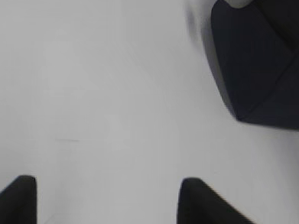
How much further along its pointing direction must the tool tip go to reach the level of the bag @ <287, 50>? Roughly is fine. Answer: 316 millimeters.
I need to line up with the bag @ <287, 50>. How far sideways? Roughly is fine. Answer: Best guess: 198 millimeters right.
